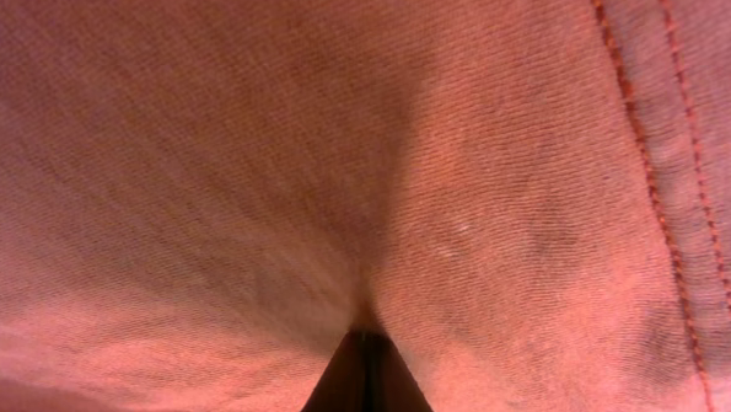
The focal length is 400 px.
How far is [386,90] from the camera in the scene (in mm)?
61

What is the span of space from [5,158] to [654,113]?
118mm

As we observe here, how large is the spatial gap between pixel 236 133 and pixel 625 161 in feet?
0.210

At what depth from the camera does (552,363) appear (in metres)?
0.089

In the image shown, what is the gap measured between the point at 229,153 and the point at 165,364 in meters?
0.078

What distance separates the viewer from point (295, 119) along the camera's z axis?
6.7 centimetres

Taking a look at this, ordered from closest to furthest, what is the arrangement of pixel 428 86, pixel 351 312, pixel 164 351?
1. pixel 428 86
2. pixel 351 312
3. pixel 164 351

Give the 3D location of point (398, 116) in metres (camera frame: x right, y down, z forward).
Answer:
(0.005, -0.014, 0.063)

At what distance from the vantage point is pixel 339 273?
0.084 m

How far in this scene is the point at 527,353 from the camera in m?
0.089

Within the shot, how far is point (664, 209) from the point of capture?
6.5cm

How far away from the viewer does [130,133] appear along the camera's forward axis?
73mm

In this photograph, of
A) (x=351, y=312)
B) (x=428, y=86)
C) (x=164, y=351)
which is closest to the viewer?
(x=428, y=86)

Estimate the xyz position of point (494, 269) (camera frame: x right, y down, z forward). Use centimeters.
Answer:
(2.5, 1.2, 7.8)

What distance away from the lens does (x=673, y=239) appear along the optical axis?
0.068 m

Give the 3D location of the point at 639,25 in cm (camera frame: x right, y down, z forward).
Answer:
(3.6, -2.4, 5.2)

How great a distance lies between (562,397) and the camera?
0.315 feet

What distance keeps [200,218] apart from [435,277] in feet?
0.162

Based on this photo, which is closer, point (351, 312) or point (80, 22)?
point (80, 22)

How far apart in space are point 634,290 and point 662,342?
0.017 metres

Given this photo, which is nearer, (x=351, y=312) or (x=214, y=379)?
(x=351, y=312)

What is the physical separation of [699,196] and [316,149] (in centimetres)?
6.3

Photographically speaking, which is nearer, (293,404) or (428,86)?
(428,86)
